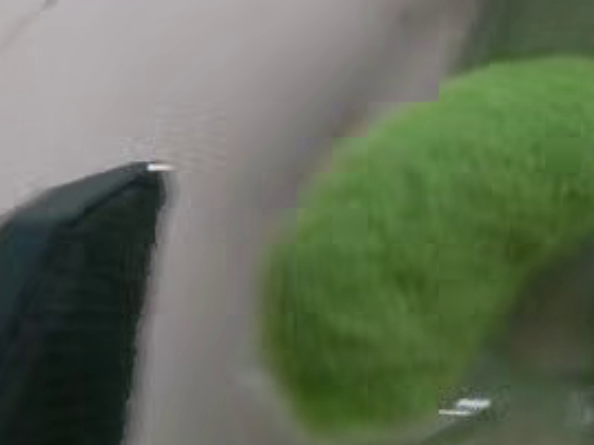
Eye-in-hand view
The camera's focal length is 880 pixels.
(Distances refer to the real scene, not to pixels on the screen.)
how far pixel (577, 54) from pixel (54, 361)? 7.2 centimetres
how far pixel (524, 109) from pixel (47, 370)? 5.2 centimetres
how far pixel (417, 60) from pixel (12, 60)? 12.0 centimetres
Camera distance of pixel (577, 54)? 10.7 centimetres
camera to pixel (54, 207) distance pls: 8.6 centimetres
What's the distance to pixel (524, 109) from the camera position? 8.9 centimetres
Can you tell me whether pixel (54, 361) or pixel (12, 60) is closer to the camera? Pixel (54, 361)
